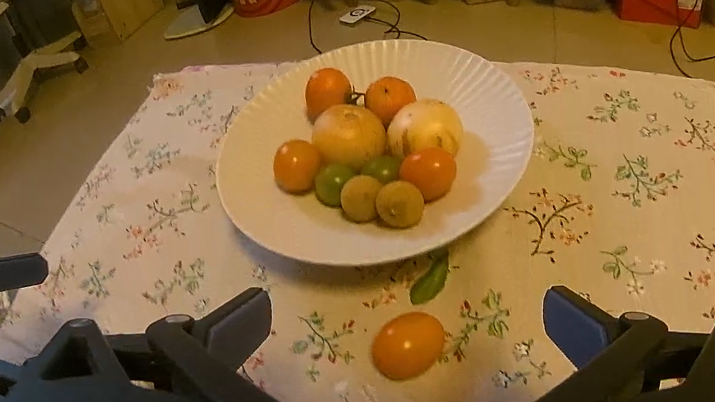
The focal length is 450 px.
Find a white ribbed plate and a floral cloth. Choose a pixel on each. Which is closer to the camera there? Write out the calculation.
White ribbed plate: pixel (490, 117), depth ≈ 29.7 cm
Floral cloth: pixel (682, 201), depth ≈ 25.6 cm
Comparison: 25.6 < 29.7
Closer: floral cloth
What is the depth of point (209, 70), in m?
0.46
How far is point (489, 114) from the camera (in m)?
0.30
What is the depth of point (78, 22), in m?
1.40
